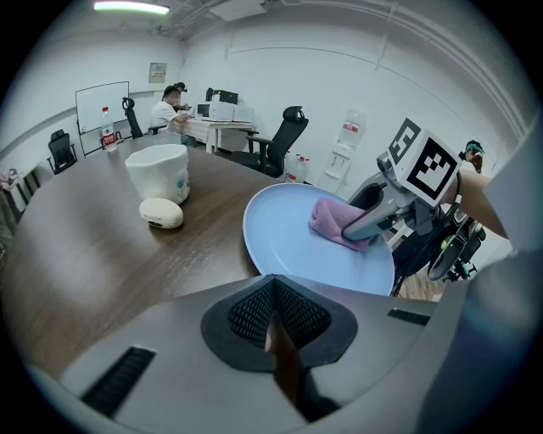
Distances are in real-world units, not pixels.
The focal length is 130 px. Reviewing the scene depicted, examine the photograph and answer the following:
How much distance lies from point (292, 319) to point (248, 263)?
8.8 centimetres

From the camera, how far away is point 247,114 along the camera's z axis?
5.951 feet

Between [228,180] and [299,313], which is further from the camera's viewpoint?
[228,180]

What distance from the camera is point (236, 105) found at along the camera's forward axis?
4.927ft

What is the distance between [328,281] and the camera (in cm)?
14.7

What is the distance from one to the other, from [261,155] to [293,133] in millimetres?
436

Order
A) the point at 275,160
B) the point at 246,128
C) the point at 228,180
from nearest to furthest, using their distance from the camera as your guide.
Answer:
1. the point at 228,180
2. the point at 275,160
3. the point at 246,128

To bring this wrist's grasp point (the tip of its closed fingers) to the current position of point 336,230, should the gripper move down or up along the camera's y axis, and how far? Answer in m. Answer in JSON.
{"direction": "up", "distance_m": 0.028}

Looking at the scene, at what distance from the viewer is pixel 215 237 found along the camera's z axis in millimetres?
171

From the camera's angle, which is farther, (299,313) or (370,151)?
(370,151)

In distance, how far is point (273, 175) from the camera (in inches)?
54.92

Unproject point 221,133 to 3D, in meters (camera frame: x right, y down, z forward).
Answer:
(-1.185, -1.912, 2.591)

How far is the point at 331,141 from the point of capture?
64.96 inches

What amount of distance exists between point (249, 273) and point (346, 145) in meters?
2.00

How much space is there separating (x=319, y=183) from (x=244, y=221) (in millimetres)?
1962

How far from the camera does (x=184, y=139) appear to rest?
59.67 inches

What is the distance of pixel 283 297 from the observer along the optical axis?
9.2 centimetres

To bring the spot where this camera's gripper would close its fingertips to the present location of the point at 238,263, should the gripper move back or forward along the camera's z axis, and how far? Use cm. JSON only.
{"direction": "forward", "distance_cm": 4.2}

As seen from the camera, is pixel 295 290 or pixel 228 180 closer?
pixel 295 290

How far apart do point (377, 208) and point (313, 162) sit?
6.582 feet

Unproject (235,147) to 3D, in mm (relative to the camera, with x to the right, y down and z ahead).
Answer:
(-836, -1515, 2636)

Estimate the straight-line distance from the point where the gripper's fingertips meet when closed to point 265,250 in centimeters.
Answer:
5.3

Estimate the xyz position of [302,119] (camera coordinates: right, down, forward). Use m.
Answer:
(0.295, -0.953, 1.080)

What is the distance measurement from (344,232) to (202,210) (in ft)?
0.78

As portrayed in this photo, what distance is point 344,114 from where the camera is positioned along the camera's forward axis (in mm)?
1384

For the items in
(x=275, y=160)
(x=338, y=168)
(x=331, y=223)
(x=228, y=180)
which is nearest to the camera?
(x=331, y=223)

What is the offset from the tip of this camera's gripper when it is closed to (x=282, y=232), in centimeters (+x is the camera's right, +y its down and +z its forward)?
(0.7, -2.6, 8.5)
